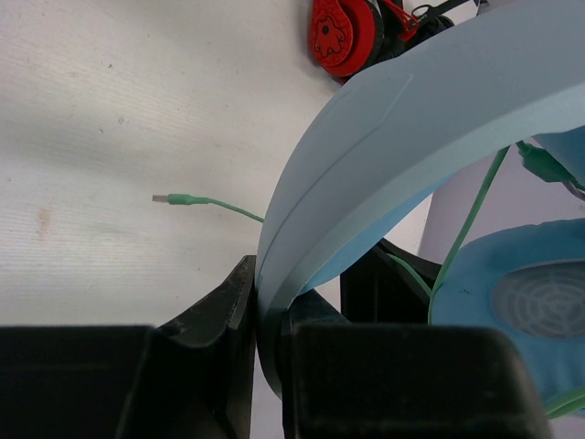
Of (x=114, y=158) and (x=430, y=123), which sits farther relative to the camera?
(x=114, y=158)

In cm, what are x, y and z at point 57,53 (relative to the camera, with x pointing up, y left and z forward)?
(13.3, 17.9, 27.8)

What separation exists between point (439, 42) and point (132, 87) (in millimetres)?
307

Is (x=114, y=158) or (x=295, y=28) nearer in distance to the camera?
(x=114, y=158)

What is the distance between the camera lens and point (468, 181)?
2.580 ft

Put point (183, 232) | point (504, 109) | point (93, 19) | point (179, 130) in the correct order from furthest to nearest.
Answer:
point (183, 232), point (179, 130), point (93, 19), point (504, 109)

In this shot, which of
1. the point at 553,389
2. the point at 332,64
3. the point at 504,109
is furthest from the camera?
the point at 332,64

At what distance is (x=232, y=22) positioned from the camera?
1.227 feet

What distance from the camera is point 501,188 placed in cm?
74.2

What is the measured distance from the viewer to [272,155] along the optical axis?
0.450m

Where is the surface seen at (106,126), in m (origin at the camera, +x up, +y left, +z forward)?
(0.085, 0.158, 0.313)

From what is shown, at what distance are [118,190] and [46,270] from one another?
91 millimetres

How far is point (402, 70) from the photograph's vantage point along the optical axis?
8.4 centimetres

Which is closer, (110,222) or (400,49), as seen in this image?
(110,222)

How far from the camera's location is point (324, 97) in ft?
1.603

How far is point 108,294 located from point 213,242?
0.122 metres

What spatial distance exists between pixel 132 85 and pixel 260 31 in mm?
163

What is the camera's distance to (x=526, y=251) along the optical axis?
0.580 ft

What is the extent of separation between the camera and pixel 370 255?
23.8 cm

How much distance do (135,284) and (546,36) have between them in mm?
370

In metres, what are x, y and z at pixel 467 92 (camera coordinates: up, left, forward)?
(0.025, -0.035, 0.069)

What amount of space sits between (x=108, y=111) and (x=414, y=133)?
12.25 inches

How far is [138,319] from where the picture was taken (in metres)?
0.372
